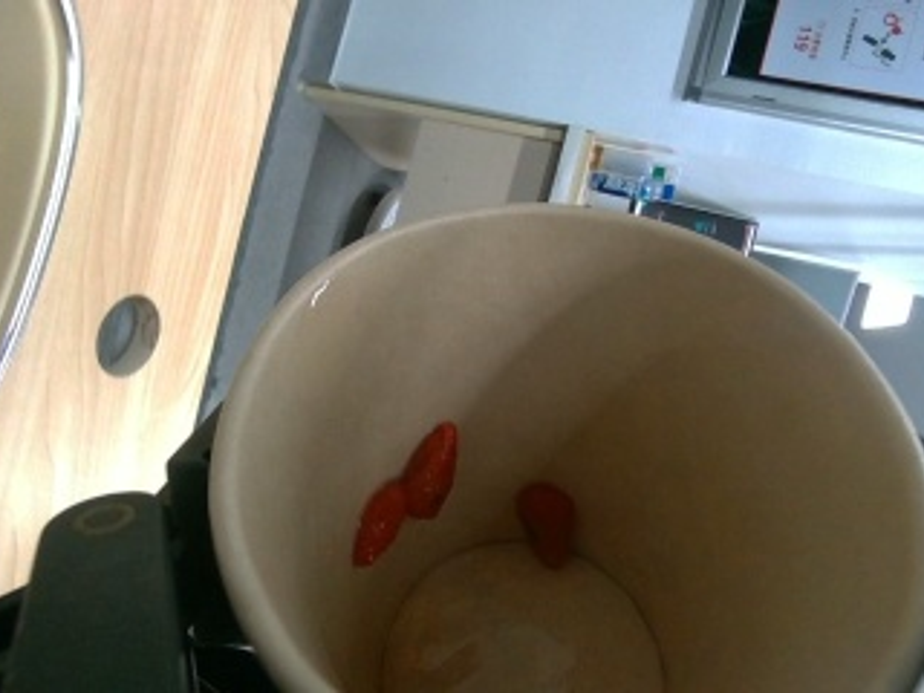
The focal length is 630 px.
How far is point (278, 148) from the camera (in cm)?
149.3
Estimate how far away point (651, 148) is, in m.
1.39
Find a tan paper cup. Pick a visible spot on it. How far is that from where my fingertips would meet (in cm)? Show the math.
Where the fingertips would meet: pixel (524, 383), depth ≈ 11.2 cm
Tan paper cup: pixel (645, 379), depth ≈ 10.7 cm
Forward = object depth - fingertip depth = 10.7 - 11.2 = -0.5 cm
Right of the fingertips ≈ 2.0 cm
Down from the fingertips ≈ -0.1 cm
Distance = sqrt(forward^2 + right^2 + down^2) = sqrt((-0.5)^2 + 2.0^2 + (-0.1)^2) = 2.1 cm
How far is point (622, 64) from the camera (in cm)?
138.2
